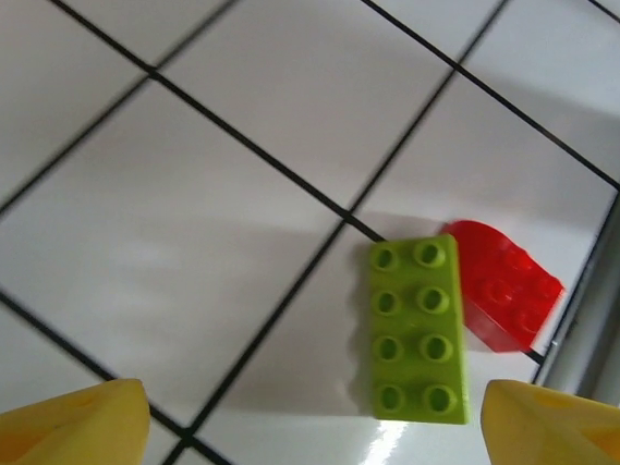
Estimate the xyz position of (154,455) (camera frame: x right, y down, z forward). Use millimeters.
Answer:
(-51, 72, 137)

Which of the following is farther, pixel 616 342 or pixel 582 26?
pixel 582 26

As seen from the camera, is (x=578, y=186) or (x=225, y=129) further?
(x=578, y=186)

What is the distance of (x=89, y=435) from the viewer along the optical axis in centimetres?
6.9

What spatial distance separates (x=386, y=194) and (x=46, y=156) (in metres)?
0.132

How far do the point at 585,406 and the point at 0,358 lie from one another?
162 mm

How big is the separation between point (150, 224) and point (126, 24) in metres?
0.090

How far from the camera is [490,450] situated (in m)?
0.090

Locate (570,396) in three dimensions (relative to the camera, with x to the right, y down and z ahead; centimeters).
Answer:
(4.9, 3.1, 8.0)

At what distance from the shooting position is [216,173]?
0.556 ft

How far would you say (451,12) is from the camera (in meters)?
0.220

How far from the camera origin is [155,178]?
16.4cm

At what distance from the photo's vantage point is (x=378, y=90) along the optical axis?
197 mm

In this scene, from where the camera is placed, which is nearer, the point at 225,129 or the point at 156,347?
the point at 156,347

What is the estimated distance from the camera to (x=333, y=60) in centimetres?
19.7

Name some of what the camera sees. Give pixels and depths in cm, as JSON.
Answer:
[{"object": "rounded red plastic brick", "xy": [506, 288], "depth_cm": 15.6}, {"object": "lime green studded plastic brick", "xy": [418, 329], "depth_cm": 14.7}]

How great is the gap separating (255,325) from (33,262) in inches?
3.14

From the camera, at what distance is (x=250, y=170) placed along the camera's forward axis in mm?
173
